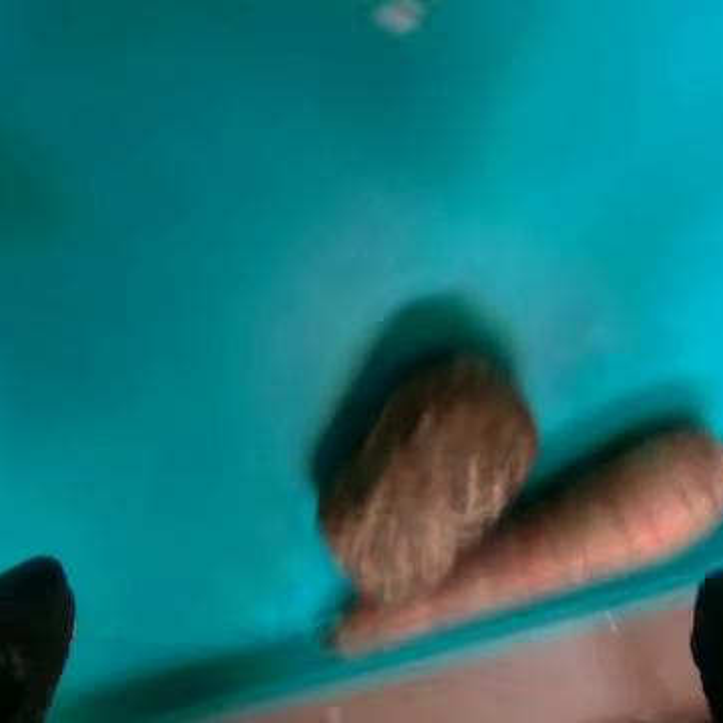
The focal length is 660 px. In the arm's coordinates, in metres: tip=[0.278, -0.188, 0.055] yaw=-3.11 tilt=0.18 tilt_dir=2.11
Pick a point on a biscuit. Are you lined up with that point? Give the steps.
Biscuit: at (430, 470)
Going straight down, the gripper lands at: (359, 356)
Gap right in the image ≈ 0.014 m
Gap up in the image ≈ -0.012 m
Image right, in the arm's axes = (cos(yaw), sin(yaw)) = (cos(-3.11), sin(-3.11)) = (-1.000, -0.032)
Image up, in the arm's axes = (-sin(yaw), cos(yaw)) = (0.032, -1.000)
Move = gap right × image right + gap up × image up = 0.014 × (-1.000, -0.032) + (-0.012) × (0.032, -1.000) = (-0.014, 0.012) m
New position = tip + move = (0.278, -0.188) + (-0.014, 0.012) = (0.264, -0.176) m
Length of the move = √((-0.014)² + 0.012²) = 0.018 m
Lined up (within 0.02 m)? 0.018 < 0.02, so yes
